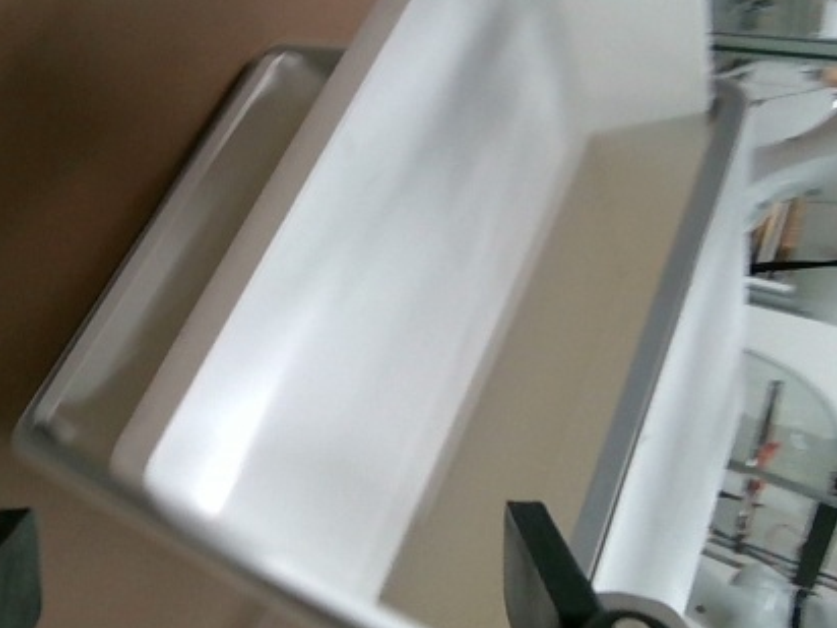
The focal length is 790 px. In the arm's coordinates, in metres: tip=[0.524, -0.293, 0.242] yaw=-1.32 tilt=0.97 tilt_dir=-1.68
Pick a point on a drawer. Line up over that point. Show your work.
Drawer: at (480, 194)
Spot straight below the gripper: (134, 444)
Gap right in the image ≈ 0.223 m
Gap up in the image ≈ -0.007 m, after correcting for the viewing angle (in raw pixels, the point is above the landing spot)
Image right, in the arm's axes = (cos(yaw), sin(yaw)) = (cos(-1.32), sin(-1.32)) = (0.248, -0.969)
Image up, in the arm's axes = (-sin(yaw), cos(yaw)) = (0.969, 0.248)
Move = gap right * image right + gap up * image up = 0.223 * (0.248, -0.969) + (-0.007) * (0.969, 0.248) = (0.049, -0.218) m
Goal = tip + move = (0.524, -0.293) + (0.049, -0.218) = (0.573, -0.511) m
Length of the move = sqrt(0.049^2 + (-0.218)^2) = 0.223 m
Lined up before moving (within 0.02 m)? 0.223 >= 0.02, so no
